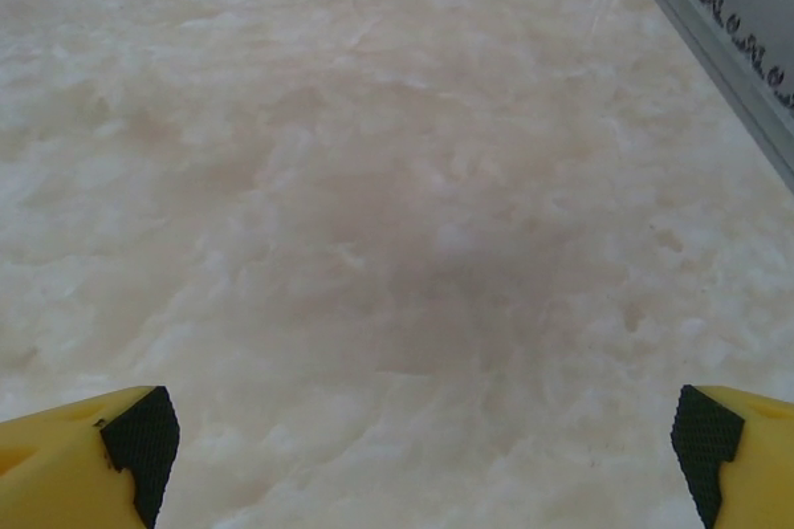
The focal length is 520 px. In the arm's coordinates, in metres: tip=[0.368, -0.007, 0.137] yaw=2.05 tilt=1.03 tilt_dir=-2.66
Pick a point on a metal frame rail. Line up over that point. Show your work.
Metal frame rail: pixel (742, 77)
Going straight down, the gripper lands at: (426, 490)
Error right in the image ≈ 0.225 m
Error up in the image ≈ 0.259 m
Image right, in the arm's axes = (cos(yaw), sin(yaw)) = (cos(2.05), sin(2.05)) = (-0.461, 0.887)
Image up, in the arm's axes = (-sin(yaw), cos(yaw)) = (-0.887, -0.461)
Move = error right × image right + error up × image up = 0.225 × (-0.461, 0.887) + 0.259 × (-0.887, -0.461) = (-0.333, 0.080) m
Goal = tip + move = (0.368, -0.007) + (-0.333, 0.080) = (0.035, 0.073) m
Length of the move = √((-0.333)² + 0.080²) = 0.342 m
Already lined up (within 0.02 m)? 0.342 ≥ 0.02, so no
